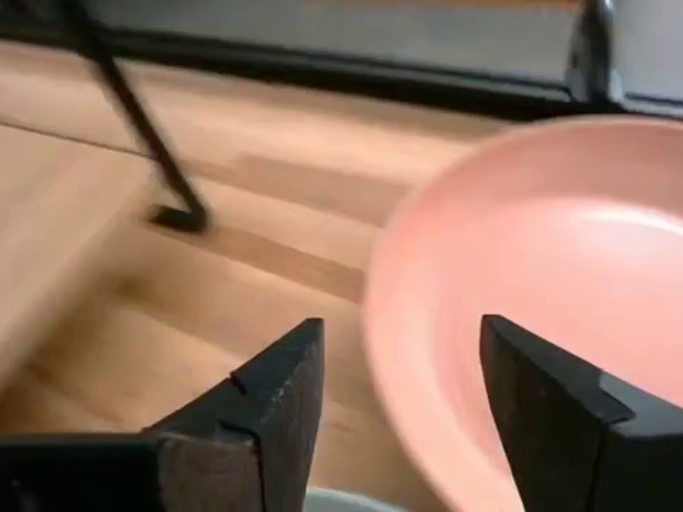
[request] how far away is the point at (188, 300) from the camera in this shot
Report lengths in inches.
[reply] 9.0
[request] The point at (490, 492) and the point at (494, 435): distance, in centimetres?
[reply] 2.2
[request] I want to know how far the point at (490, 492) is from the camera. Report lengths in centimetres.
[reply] 14.6
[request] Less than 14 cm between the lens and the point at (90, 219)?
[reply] No
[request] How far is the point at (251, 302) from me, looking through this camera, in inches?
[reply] 8.7
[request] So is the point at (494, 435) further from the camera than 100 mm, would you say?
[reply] Yes
